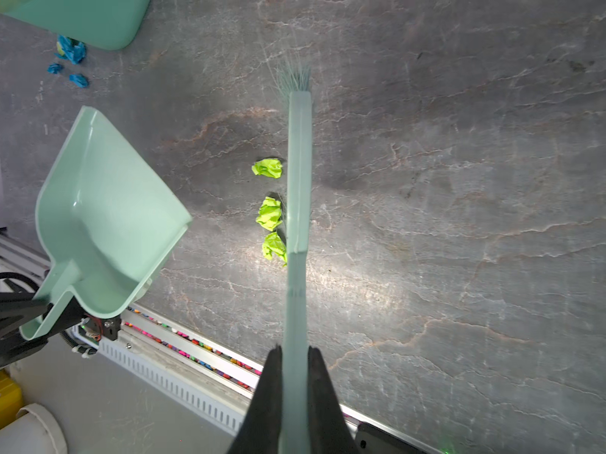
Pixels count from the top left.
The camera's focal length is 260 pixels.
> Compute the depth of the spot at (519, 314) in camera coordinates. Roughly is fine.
~9 inches
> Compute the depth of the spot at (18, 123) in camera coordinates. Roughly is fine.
~17 inches
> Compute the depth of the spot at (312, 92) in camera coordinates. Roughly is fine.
~10 inches
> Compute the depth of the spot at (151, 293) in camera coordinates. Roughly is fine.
~16 inches
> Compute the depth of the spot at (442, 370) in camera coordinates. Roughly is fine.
~11 inches
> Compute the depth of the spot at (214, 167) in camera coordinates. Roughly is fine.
~12 inches
